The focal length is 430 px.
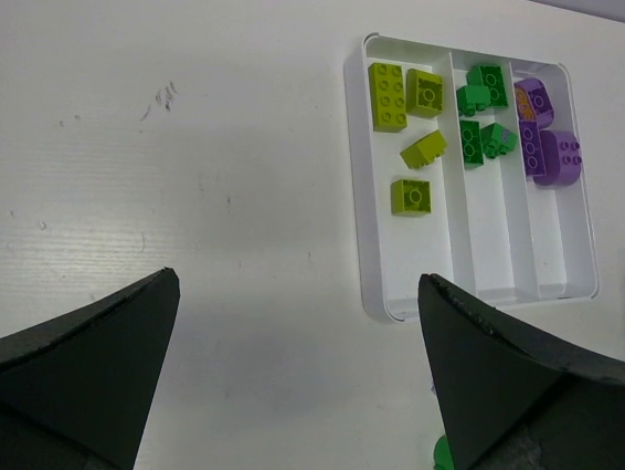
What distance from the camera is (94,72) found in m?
0.349

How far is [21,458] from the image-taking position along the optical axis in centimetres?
7.4

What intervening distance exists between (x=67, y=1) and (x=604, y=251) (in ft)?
2.069

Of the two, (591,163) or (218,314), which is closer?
(218,314)

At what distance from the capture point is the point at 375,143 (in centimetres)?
43.0

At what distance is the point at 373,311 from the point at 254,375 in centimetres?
11.9

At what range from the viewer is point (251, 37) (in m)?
0.401

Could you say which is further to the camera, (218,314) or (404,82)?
(404,82)

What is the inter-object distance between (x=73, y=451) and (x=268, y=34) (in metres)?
0.396

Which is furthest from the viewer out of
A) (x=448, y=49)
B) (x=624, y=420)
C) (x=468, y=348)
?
(x=448, y=49)

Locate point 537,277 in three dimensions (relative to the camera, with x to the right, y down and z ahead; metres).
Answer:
(0.233, 0.043, 0.445)

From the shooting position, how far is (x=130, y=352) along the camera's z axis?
0.113 m

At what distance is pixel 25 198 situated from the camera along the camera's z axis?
1.059ft

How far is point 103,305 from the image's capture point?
4.25 inches

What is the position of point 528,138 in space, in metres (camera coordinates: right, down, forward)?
(0.241, -0.107, 0.476)

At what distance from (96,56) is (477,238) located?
15.74 inches

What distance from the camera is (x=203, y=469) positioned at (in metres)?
0.345
